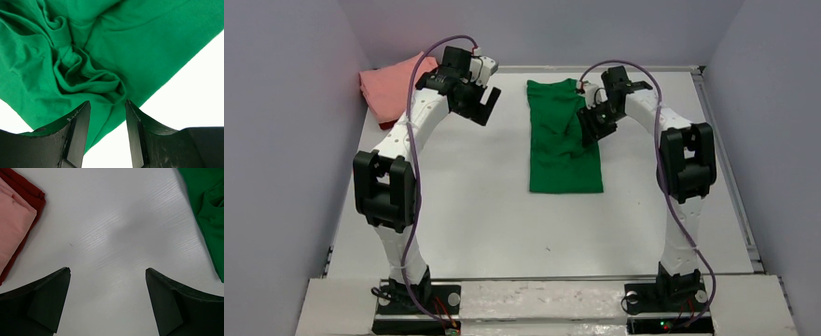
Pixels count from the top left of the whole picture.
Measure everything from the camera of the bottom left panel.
the spot at (79, 280)–the green t-shirt at (209, 220) distance (m): 0.30
estimated depth of the spot at (37, 174) (m): 0.28
the spot at (74, 223) depth (from camera) (m): 0.29
distance camera to the green t-shirt at (209, 220) (m): 0.25
larger camera distance the spot at (79, 280) or the spot at (64, 188): spot at (79, 280)
